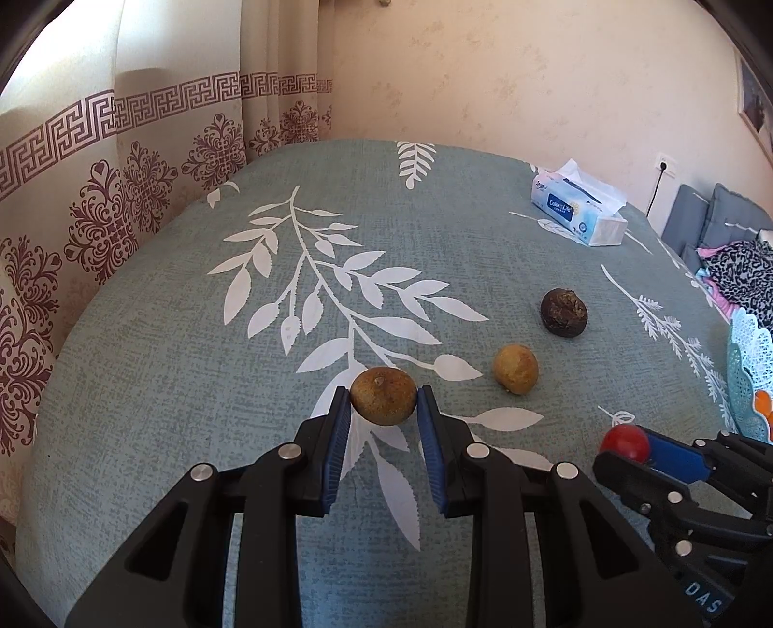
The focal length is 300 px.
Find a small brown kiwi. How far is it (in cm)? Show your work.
Location: (382, 393)
Endpoints: (383, 366), (383, 425)
Span in the image = 425 - 366 = 59 px
True span ≈ 2.5 cm
Distance from the camera = focal length * true span / span in the image = 300 * 2.5 / 59 = 12.7 cm
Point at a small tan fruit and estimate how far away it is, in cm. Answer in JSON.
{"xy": [516, 369], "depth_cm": 14.6}
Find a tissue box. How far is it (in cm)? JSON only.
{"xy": [559, 197], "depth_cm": 31.5}
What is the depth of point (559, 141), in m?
0.858
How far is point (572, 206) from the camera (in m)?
0.299
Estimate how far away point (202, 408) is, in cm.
13.2
